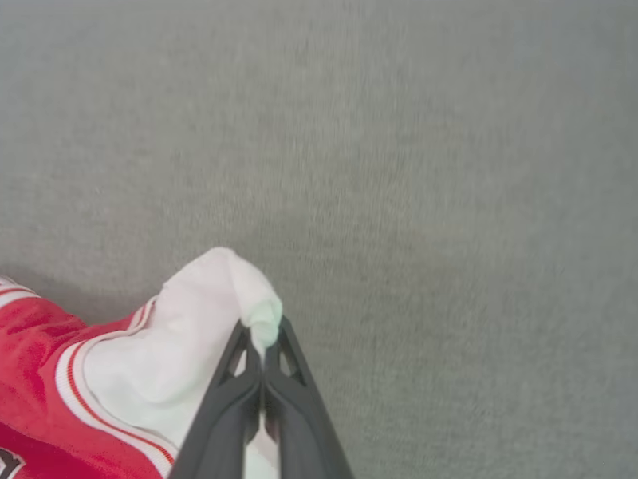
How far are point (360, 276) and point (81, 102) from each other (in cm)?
21.8

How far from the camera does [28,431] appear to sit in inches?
6.44

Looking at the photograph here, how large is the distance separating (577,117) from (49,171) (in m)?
0.333

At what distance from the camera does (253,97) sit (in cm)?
25.7

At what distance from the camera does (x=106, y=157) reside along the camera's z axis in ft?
0.771

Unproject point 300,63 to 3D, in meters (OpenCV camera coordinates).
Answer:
(-0.013, -0.118, 0.270)

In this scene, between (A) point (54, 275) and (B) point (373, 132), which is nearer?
(A) point (54, 275)

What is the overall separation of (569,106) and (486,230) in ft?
0.343

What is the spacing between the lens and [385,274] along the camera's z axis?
224 mm

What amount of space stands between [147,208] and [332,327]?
128 mm

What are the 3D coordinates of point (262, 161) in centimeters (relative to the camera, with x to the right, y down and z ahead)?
(-3.4, -4.7, 24.1)

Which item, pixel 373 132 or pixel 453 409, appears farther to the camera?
pixel 373 132

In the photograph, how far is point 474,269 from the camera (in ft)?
0.751

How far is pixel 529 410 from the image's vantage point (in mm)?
211

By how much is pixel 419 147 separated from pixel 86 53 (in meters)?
0.241

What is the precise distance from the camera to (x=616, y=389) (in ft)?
0.717

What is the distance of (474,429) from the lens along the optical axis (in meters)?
0.206

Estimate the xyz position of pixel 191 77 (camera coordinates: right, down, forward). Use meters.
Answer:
(-0.086, -0.110, 0.261)

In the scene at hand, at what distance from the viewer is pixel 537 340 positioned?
0.725 ft

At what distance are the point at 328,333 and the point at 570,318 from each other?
0.421 ft
